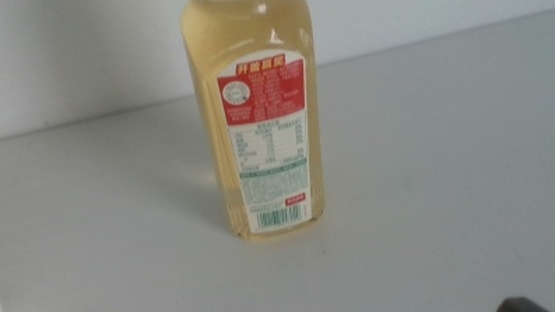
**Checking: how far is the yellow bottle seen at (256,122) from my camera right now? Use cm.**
30 cm

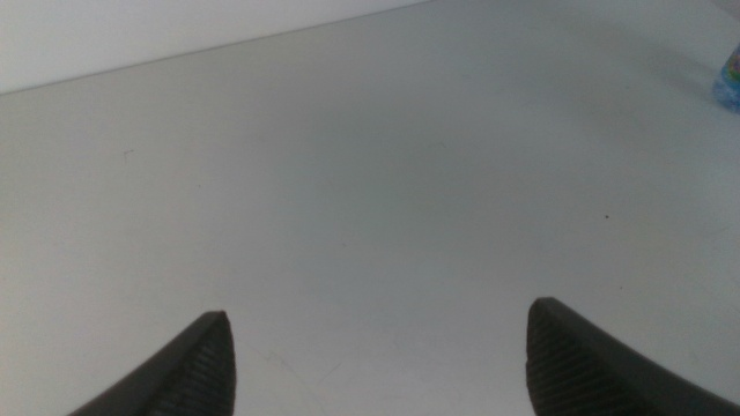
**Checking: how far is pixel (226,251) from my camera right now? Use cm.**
40 cm

